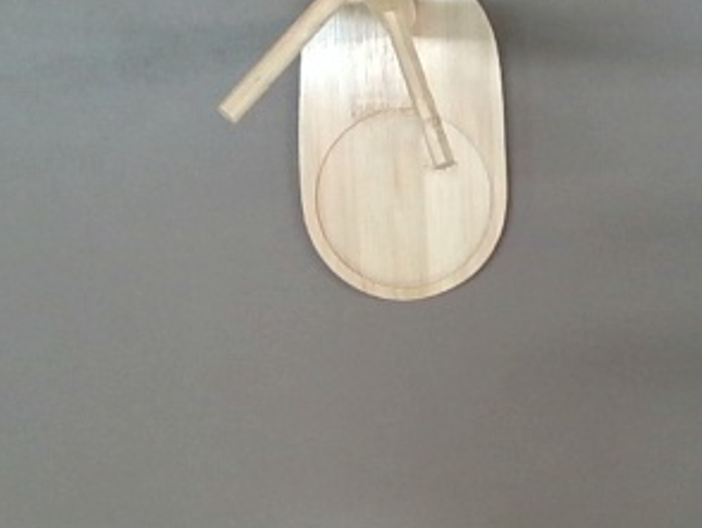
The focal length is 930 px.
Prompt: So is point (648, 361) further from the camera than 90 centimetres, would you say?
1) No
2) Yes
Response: 1

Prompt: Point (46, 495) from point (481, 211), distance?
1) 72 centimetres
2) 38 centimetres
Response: 2

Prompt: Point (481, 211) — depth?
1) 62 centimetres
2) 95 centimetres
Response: 1

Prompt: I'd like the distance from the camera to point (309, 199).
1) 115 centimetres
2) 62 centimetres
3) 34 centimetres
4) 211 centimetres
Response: 2

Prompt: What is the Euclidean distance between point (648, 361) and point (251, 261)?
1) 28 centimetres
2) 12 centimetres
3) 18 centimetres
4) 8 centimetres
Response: 1

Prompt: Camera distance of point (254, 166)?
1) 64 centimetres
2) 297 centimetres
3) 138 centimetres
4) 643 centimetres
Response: 1

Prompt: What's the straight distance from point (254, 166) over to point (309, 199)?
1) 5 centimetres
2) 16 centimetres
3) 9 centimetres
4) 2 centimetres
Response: 1

